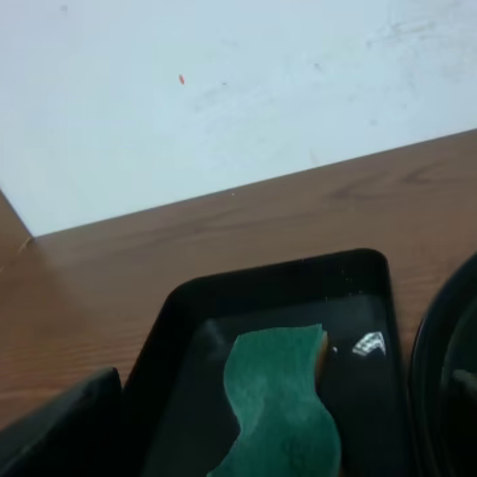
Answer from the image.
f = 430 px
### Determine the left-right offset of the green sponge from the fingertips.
right 0.003 meters

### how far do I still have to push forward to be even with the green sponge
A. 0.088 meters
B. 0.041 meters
A.

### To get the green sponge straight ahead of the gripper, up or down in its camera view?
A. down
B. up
A.

